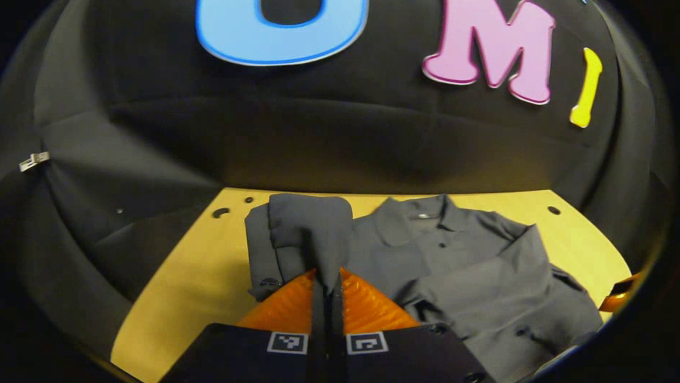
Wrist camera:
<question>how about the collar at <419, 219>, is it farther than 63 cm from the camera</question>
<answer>No.</answer>
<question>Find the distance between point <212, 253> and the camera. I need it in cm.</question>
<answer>36.4 cm.</answer>
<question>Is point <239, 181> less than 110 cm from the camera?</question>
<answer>Yes.</answer>
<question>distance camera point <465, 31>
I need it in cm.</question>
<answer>27.3 cm.</answer>
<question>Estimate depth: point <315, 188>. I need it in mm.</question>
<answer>537 mm.</answer>
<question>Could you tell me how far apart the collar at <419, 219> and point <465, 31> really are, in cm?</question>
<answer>45.0 cm.</answer>
